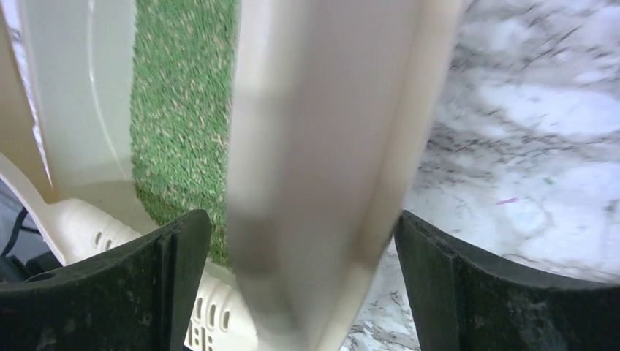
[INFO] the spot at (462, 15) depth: 17.7 centimetres
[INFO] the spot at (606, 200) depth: 17.5 centimetres
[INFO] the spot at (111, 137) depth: 29.9 centimetres
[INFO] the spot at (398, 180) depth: 14.8 centimetres
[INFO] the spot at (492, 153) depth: 19.2 centimetres
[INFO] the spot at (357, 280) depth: 16.5 centimetres
